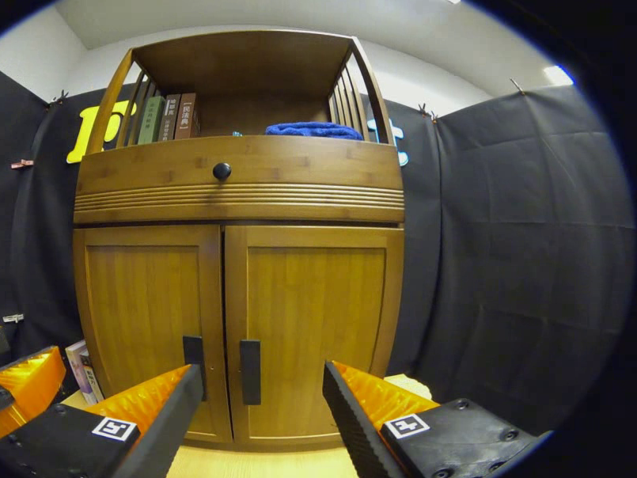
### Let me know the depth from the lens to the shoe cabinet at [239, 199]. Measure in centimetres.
33.9

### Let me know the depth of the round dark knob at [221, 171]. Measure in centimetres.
32.7

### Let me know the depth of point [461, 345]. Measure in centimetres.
84.1

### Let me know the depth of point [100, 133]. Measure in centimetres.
32.0

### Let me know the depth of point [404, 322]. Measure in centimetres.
104.0

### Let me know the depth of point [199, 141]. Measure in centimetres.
33.5

